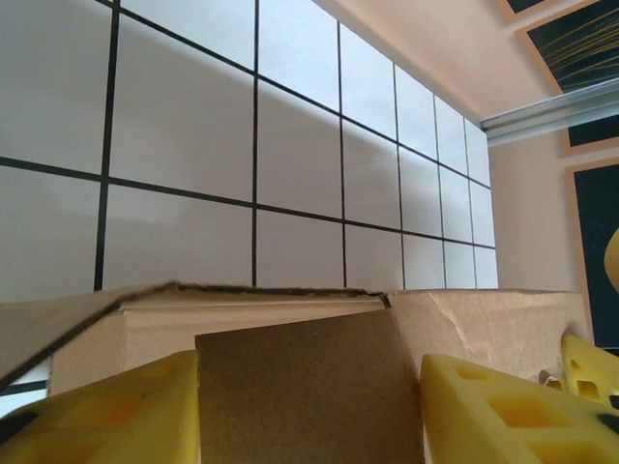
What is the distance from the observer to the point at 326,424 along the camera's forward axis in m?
0.08

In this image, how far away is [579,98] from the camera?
1.954 feet

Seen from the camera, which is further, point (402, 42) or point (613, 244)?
point (613, 244)

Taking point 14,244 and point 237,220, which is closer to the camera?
point 14,244

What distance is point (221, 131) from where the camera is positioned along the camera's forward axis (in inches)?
10.15

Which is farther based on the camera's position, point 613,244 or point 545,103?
point 545,103

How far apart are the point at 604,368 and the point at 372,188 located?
0.759 ft

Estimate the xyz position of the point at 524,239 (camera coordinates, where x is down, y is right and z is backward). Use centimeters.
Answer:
(0.9, 37.5, -65.6)

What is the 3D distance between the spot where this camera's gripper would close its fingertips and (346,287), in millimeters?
245

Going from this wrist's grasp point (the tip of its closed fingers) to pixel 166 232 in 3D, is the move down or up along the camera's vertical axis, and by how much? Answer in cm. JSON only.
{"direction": "up", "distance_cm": 3.5}

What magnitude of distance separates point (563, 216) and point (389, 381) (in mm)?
671

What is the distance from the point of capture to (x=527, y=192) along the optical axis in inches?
26.07

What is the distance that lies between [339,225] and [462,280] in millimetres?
263

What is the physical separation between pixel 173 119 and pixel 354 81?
0.687ft

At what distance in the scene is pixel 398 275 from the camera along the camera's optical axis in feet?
1.31

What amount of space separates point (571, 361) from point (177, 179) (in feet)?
0.86

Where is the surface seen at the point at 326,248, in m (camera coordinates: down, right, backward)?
(0.012, 0.016, -0.322)

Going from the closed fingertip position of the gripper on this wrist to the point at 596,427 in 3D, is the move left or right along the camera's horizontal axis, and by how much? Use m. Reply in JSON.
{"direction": "right", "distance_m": 0.045}

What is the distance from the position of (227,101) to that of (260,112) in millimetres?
29

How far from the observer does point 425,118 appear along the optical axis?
0.48 meters

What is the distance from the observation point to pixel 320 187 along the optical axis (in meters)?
0.33

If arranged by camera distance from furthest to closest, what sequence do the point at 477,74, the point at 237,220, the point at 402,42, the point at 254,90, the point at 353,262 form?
1. the point at 477,74
2. the point at 402,42
3. the point at 353,262
4. the point at 254,90
5. the point at 237,220

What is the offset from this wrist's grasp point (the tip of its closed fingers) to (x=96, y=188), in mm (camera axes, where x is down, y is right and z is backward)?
(-58, -111, -104)

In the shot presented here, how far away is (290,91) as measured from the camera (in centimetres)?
31.0

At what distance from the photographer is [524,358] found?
18.6 cm

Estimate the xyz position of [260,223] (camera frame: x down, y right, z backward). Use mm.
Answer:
(-7, -34, -274)

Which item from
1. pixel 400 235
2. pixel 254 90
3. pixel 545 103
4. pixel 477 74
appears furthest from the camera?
pixel 545 103
